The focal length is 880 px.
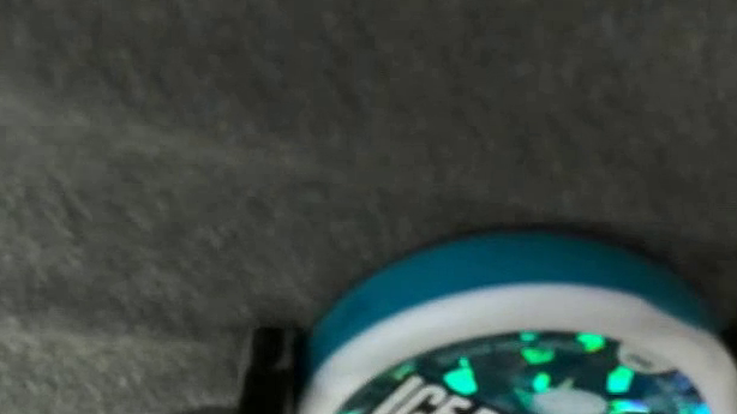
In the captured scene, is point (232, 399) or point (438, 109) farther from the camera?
point (232, 399)

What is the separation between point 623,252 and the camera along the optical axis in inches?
5.60

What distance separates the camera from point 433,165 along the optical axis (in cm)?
13.6

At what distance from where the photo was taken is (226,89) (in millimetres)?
128

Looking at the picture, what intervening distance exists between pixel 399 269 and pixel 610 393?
0.129 feet

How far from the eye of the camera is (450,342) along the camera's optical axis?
0.439 feet

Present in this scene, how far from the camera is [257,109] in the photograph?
13.0 centimetres

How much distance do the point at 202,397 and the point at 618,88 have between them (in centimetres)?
9.8

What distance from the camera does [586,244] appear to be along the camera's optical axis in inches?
5.53

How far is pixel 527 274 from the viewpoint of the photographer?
0.133 m

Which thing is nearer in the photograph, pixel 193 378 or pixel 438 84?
pixel 438 84

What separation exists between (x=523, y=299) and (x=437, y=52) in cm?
3.8

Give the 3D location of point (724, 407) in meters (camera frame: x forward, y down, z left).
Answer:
(0.143, 0.033, -0.058)

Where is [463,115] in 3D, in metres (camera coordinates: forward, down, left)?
(0.131, -0.013, -0.014)

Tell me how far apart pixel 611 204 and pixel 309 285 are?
0.171 ft

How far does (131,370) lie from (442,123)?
79 millimetres

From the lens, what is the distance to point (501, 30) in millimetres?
123

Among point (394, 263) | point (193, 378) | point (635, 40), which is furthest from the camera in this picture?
point (193, 378)

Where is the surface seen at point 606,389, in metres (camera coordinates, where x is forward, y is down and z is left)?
(0.140, 0.029, -0.038)

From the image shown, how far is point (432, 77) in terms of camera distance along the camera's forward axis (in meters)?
0.127

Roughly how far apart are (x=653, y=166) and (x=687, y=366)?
0.104 feet

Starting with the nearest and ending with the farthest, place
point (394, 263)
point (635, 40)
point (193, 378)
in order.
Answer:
point (635, 40) → point (394, 263) → point (193, 378)

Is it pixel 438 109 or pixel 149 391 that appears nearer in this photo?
pixel 438 109
